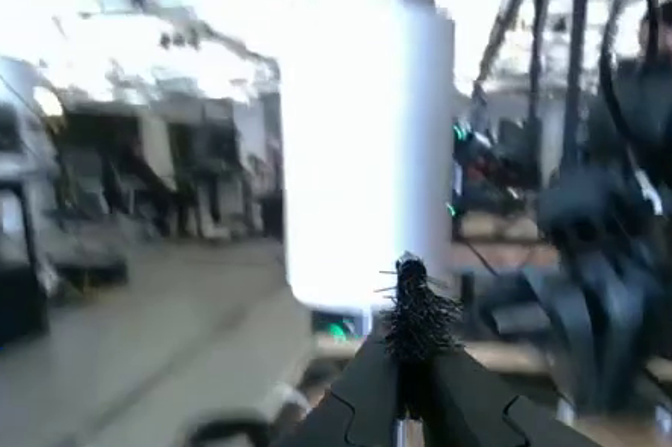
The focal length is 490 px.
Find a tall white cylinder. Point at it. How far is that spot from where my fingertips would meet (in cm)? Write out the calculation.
Where the fingertips would meet: at (416, 359), depth ≈ 11.0 cm
Tall white cylinder: at (360, 147), depth ≈ 40.0 cm
Forward = object depth − fingertip depth = 40.0 − 11.0 = 29.0 cm
Right of the fingertips ≈ -1.9 cm
Down from the fingertips ≈ -12.1 cm
Distance = √(forward² + right² + down²) = √(29.0² + (-1.9)² + (-12.1)²) = 31.5 cm
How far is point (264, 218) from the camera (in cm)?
464.7
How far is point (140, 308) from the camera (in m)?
3.628
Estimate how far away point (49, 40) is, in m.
3.652
